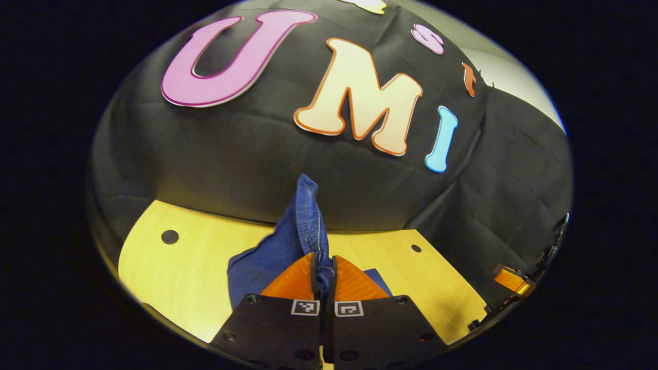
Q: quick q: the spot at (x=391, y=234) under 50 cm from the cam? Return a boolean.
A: False
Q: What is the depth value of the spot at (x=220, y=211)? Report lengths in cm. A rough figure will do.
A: I'd say 40 cm.
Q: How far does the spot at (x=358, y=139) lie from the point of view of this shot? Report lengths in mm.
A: Around 376 mm.
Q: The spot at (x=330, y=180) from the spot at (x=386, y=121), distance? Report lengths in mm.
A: Roughly 230 mm.
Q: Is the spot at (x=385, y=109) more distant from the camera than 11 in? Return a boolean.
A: True
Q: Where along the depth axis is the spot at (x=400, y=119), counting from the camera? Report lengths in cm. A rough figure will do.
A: Maybe 38 cm.
